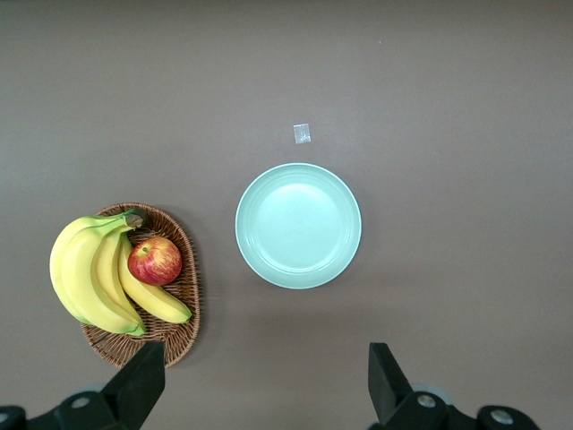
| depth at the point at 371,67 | 541 mm. |
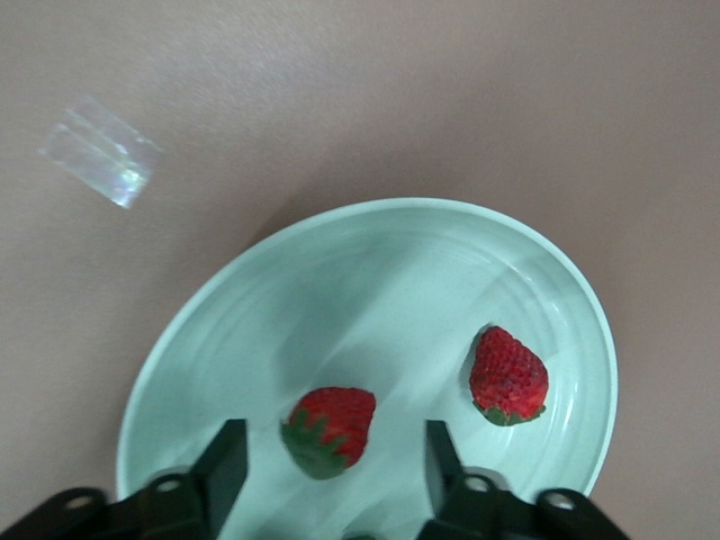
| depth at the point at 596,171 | 192 mm. |
